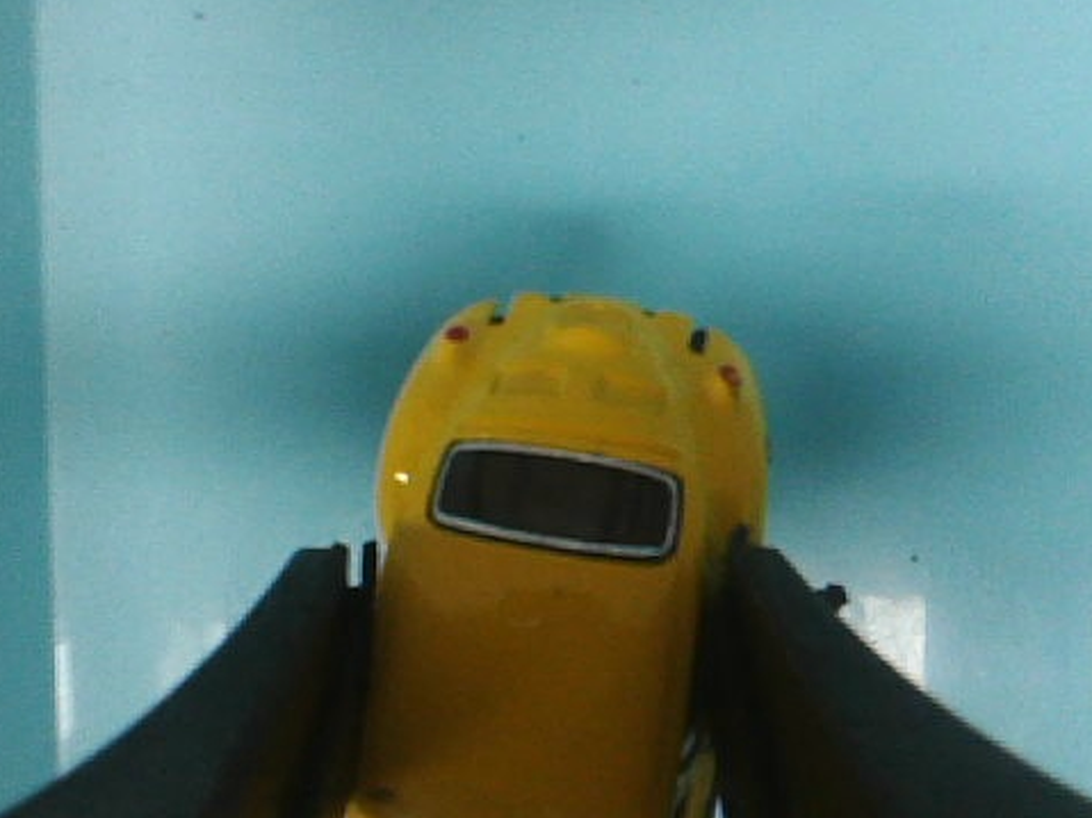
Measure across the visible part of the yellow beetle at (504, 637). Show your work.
Actual size ≈ 3.2 cm
Edge pixels: (377, 618), (690, 665)
Size in pixels = √((690 − 377)² + (665 − 618)²) = 317 px
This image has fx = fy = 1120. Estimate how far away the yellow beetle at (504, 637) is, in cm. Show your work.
Depth = focal length × actual size / size in pixels = 1120 × 3.2 / 317 = 11.3 cm
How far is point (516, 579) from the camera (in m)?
0.110
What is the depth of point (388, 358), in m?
0.199
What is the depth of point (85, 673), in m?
0.203
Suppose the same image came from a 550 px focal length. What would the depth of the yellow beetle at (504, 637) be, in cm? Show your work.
Depth = focal length × actual size / size in pixels = 550 × 3.2 / 317 = 5.6 cm
